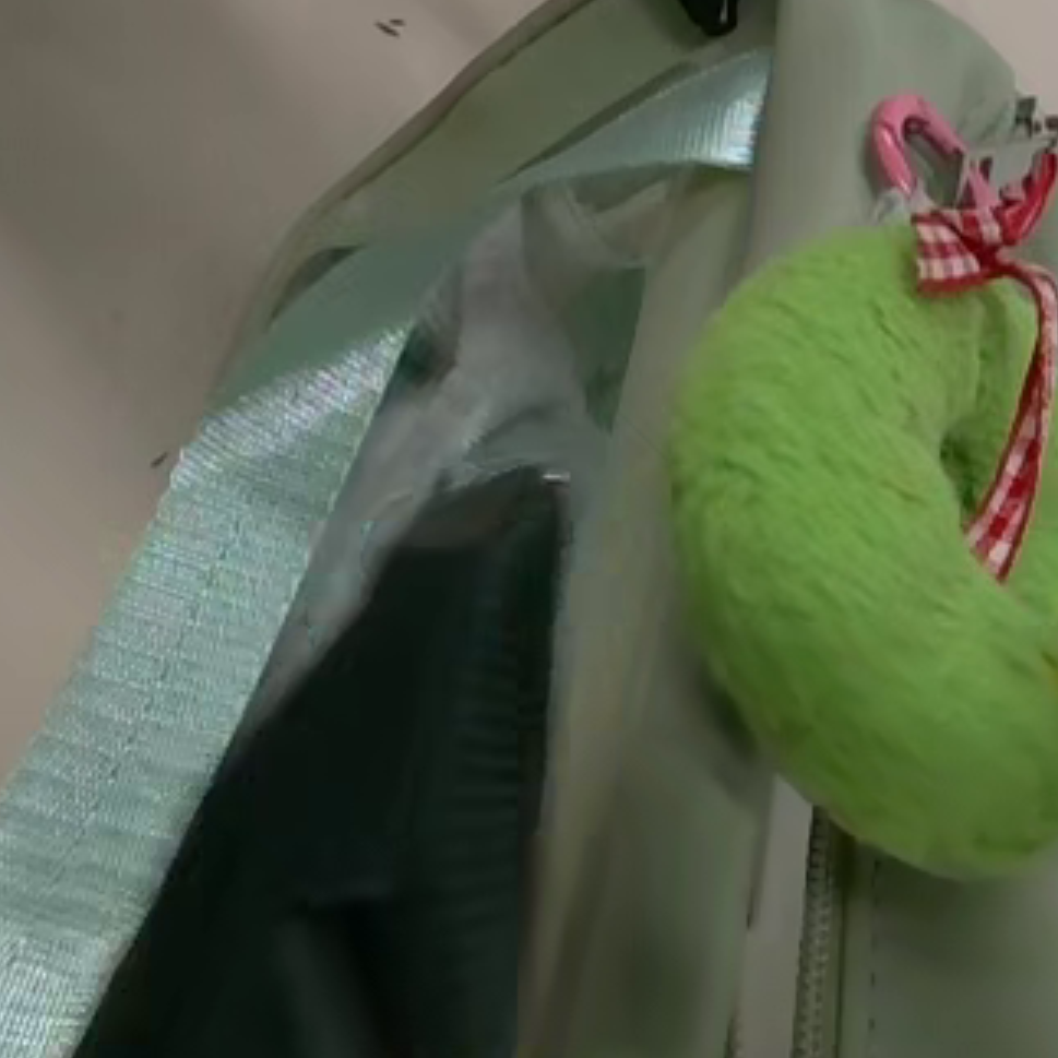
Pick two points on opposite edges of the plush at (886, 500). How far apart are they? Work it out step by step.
True size ≈ 5.6 cm
Opposite edges: (880, 227), (896, 859)
Size in the image = sqrt((896 - 880)^2 + (859 - 227)^2) = 632 px
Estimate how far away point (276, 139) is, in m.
0.28
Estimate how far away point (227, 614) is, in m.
0.18
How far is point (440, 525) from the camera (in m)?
0.09
